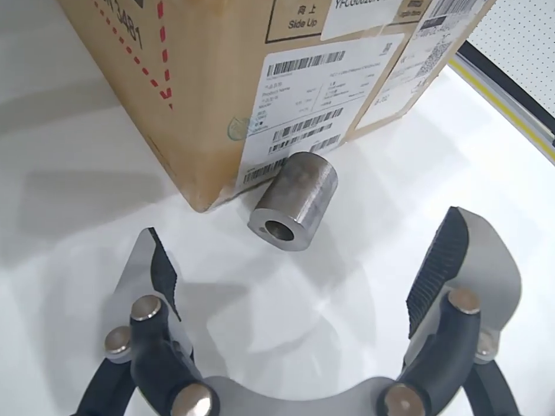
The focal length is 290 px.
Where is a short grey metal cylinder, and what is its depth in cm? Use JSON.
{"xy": [287, 218], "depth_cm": 15.8}
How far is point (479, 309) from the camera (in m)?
0.07
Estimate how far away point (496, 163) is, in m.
0.31
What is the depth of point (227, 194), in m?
0.18
